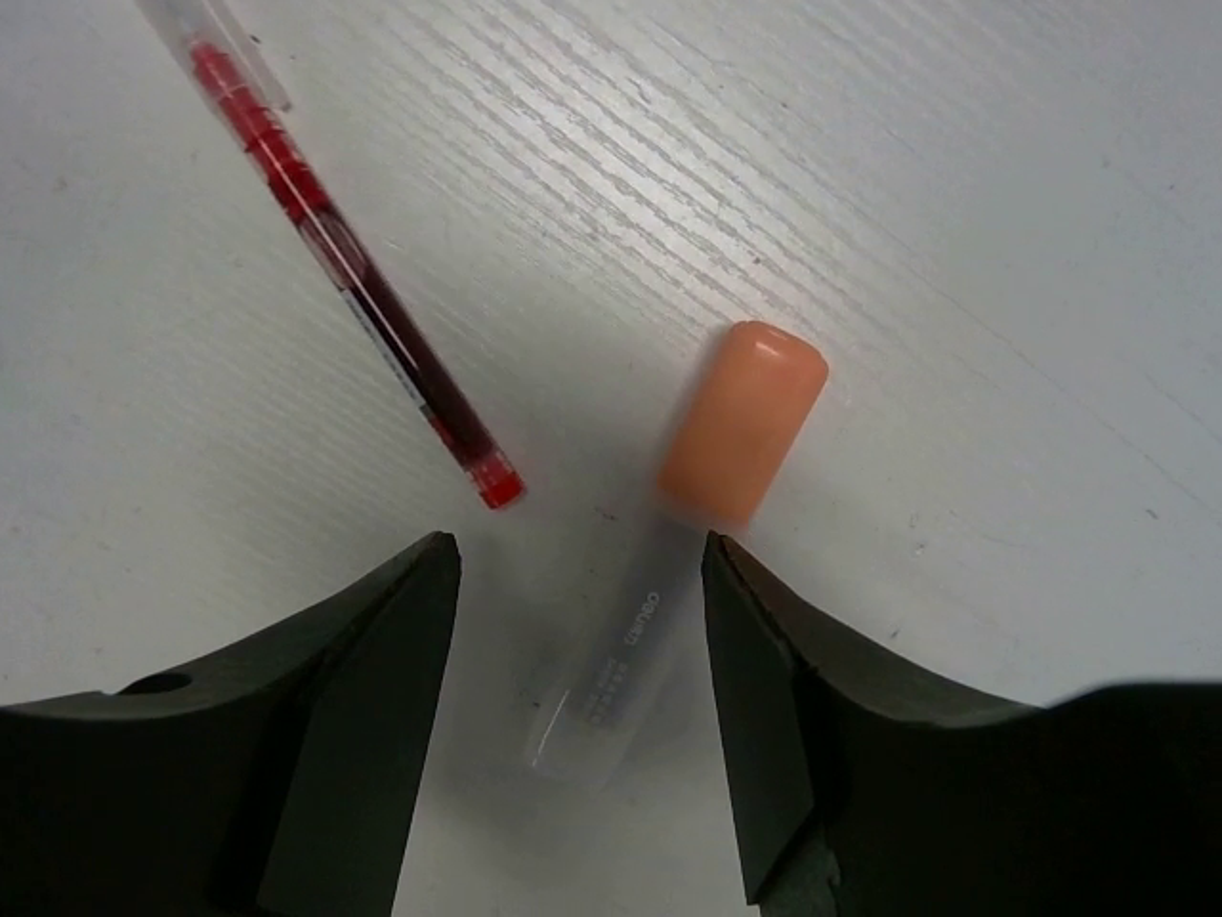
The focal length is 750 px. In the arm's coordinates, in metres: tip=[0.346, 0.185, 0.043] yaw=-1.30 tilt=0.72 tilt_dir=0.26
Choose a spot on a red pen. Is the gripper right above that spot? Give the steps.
Red pen: pixel (201, 33)
Where the gripper would land: (584, 518)
Offset right in the picture ≈ -0.080 m
Offset up in the picture ≈ 0.105 m
Picture right, in the arm's axes = (cos(yaw), sin(yaw)) = (cos(-1.30), sin(-1.30)) = (0.267, -0.964)
Picture up, in the arm's axes = (-sin(yaw), cos(yaw)) = (0.964, 0.267)
Move = offset right × picture right + offset up × picture up = -0.080 × (0.267, -0.964) + 0.105 × (0.964, 0.267) = (0.080, 0.105) m
Goal = tip + move = (0.346, 0.185) + (0.080, 0.105) = (0.426, 0.290) m
Distance to move = √(0.080² + 0.105²) = 0.132 m
Lined up (within 0.02 m)? 0.132 ≥ 0.02, so no
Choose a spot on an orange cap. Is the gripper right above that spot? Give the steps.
Orange cap: pixel (760, 386)
Where the gripper would land: (584, 518)
Offset right in the picture ≈ 0.038 m
Offset up in the picture ≈ 0.032 m
Picture right, in the arm's axes = (cos(yaw), sin(yaw)) = (cos(-1.30), sin(-1.30)) = (0.267, -0.964)
Picture up, in the arm's axes = (-sin(yaw), cos(yaw)) = (0.964, 0.267)
Move = offset right × picture right + offset up × picture up = 0.038 × (0.267, -0.964) + 0.032 × (0.964, 0.267) = (0.041, -0.028) m
Goal = tip + move = (0.346, 0.185) + (0.041, -0.028) = (0.387, 0.157) m
Distance to move = √(0.041² + (-0.028)²) = 0.050 m
Lined up (within 0.02 m)? 0.050 ≥ 0.02, so no
